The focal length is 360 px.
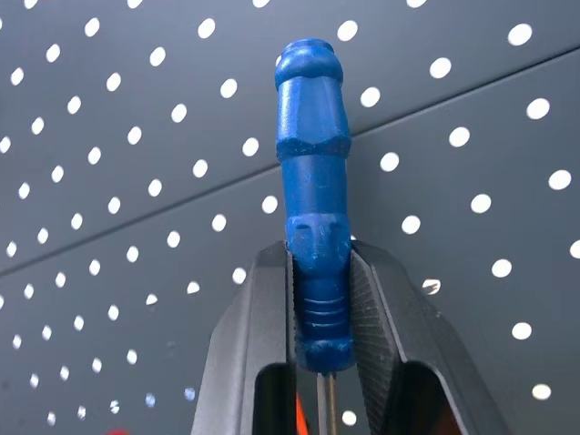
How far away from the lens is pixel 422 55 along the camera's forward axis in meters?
0.130

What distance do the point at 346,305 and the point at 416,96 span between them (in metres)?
0.087

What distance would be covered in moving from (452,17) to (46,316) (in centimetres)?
23.8

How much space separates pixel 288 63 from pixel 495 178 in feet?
0.290

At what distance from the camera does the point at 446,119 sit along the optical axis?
13.1cm

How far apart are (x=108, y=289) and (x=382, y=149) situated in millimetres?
150

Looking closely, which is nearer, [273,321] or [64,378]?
[273,321]

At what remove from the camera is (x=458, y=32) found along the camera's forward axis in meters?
0.125

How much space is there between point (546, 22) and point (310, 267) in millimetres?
116

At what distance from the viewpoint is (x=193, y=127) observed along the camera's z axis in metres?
0.159

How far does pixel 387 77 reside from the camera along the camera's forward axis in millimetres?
134

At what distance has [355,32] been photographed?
5.28 inches

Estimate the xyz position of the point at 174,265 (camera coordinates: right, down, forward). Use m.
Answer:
(-0.055, 0.023, 0.172)

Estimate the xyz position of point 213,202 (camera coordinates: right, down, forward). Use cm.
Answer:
(-3.5, -0.7, 16.2)

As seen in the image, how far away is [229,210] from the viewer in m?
0.161

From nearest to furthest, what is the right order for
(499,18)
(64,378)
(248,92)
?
(499,18), (248,92), (64,378)

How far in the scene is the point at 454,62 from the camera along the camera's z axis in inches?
5.01

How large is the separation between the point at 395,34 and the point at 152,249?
141 millimetres

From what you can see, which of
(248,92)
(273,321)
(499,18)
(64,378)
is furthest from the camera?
(64,378)

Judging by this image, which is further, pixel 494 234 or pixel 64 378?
pixel 64 378

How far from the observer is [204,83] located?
0.153m

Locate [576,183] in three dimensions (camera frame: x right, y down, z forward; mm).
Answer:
(100, -12, 123)

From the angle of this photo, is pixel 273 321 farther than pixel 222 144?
No
